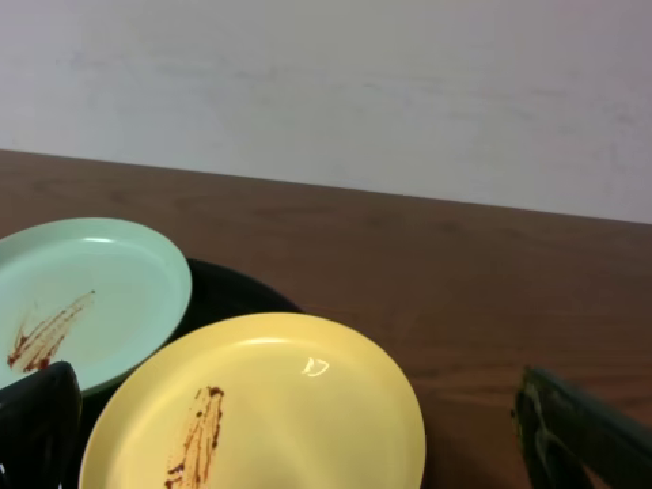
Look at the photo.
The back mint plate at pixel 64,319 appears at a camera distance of 31.6 cm.
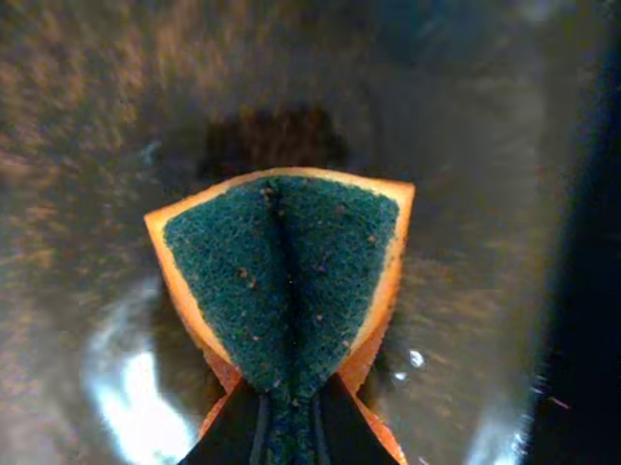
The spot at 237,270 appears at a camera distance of 8.2 cm.
